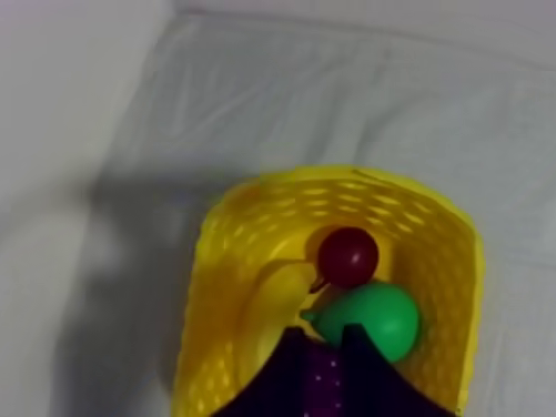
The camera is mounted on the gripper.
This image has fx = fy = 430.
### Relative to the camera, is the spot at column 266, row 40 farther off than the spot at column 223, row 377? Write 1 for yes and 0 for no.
1

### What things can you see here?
A yellow basket, red, green and yellow toy fruit, and dark gripper fingers.

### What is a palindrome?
A palindrome is a word or phrase that reads the same forwards and backwards, such as "level".

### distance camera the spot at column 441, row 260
0.305 meters.

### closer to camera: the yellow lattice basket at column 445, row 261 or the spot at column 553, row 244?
The yellow lattice basket at column 445, row 261.

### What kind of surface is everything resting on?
It is a pale, slightly wrinkled cloth.

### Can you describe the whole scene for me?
A yellow basket with small openings in its sides sits on a pale cloth. Inside it are a shiny dark red round item, a green rounded item and a curved yellow item that look like toy fruit. Dark gripper fingers reach in from the bottom of the view.

